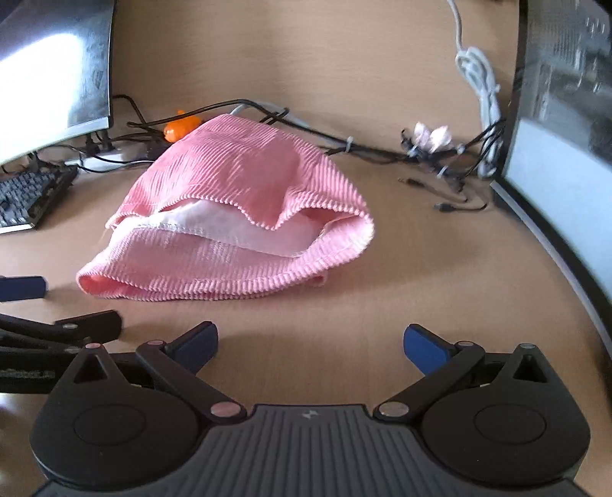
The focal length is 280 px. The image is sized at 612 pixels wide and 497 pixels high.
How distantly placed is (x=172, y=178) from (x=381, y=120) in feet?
0.945

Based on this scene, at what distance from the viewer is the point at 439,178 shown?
334mm

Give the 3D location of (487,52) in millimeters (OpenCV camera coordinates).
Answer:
(240, -284, 254)

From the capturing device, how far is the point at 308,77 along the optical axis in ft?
1.084

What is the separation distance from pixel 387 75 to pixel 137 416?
1.351 feet

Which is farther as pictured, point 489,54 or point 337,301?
point 489,54

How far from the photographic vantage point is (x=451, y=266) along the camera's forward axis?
20.9 cm

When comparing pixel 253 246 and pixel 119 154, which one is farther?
pixel 119 154

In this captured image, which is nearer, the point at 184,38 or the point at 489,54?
the point at 489,54

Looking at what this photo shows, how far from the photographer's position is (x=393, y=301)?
0.179 meters

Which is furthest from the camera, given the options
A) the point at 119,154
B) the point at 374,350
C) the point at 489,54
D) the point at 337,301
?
the point at 119,154

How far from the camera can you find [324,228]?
0.191m

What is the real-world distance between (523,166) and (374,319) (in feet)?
0.856

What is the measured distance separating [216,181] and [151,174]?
85 mm

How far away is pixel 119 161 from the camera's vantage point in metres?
0.353

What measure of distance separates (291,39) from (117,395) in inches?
16.21

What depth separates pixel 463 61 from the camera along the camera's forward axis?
26.7 centimetres

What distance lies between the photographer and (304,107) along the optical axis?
0.358 metres

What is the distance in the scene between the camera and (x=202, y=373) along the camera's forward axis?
0.133m

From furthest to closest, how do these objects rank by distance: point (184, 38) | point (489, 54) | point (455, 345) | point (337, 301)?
point (184, 38) → point (489, 54) → point (337, 301) → point (455, 345)

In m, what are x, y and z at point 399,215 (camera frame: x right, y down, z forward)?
(0.087, -0.044, 0.267)

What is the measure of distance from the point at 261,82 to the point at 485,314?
0.385m

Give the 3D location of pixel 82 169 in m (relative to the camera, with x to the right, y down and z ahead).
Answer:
(-0.406, -0.161, 0.365)
